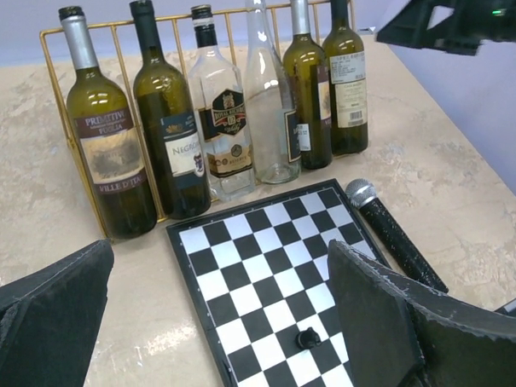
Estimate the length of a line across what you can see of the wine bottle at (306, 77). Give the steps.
Real size ≈ 5.9 cm
Opposite edges: (292, 80), (328, 74)
Size in pixels = sqrt((328 - 292)^2 + (80 - 74)^2) = 36 px
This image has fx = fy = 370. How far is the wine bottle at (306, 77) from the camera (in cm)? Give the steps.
Distance from the camera = focal length * real size / size in pixels = 370 * 5.9 / 36 = 60.6 cm
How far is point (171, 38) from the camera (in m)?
0.779
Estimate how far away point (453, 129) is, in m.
0.850
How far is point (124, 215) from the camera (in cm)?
47.9
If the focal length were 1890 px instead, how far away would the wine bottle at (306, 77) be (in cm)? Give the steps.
Distance from the camera = focal length * real size / size in pixels = 1890 * 5.9 / 36 = 309.8 cm
